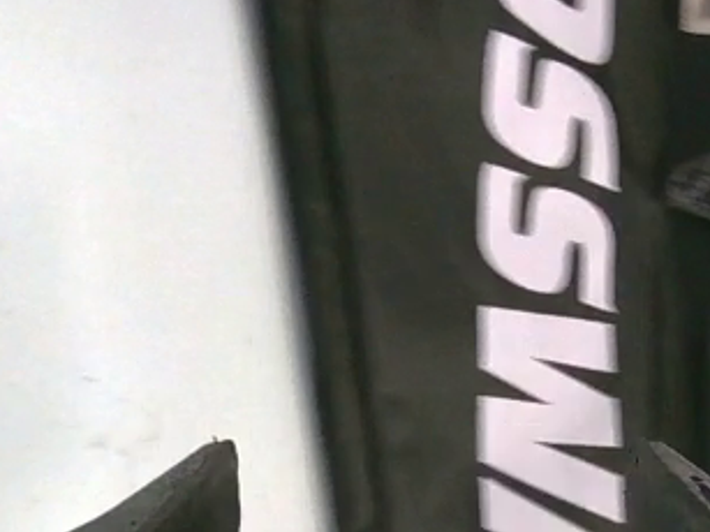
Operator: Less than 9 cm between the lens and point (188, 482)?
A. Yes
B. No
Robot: B
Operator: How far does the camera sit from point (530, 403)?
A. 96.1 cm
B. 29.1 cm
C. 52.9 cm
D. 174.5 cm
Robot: B
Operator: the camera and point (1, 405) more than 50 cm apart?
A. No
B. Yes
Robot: A
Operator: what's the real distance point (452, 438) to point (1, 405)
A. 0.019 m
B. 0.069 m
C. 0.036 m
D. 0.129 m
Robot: D
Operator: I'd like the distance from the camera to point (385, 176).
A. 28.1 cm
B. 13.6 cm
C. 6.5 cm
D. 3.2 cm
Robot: A
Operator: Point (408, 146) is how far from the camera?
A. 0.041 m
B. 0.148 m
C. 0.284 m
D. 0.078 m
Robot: C
